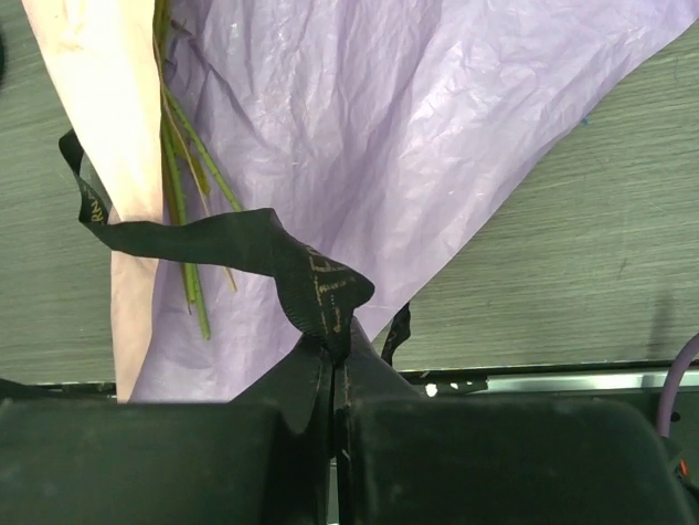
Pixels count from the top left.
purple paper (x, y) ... (378,107)
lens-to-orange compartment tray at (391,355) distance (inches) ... orange compartment tray not visible
